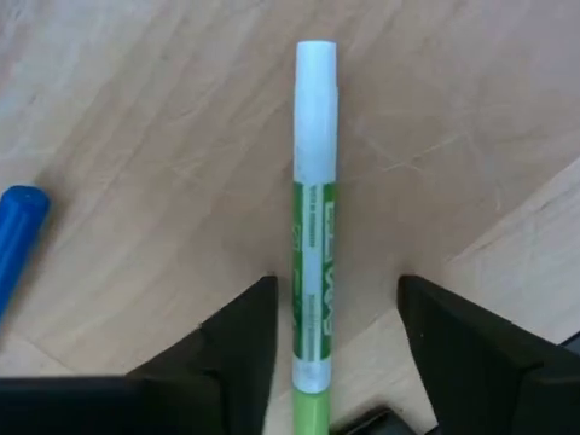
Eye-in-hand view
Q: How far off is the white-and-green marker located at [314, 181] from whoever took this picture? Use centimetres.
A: Around 8.4 cm.
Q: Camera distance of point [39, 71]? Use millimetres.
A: Around 87 mm.
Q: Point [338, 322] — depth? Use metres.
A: Around 0.104 m.
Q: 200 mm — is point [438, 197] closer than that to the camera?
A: Yes.
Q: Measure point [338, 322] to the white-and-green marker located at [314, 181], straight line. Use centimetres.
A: Around 4.1 cm.
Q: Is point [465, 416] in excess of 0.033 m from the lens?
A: Yes.
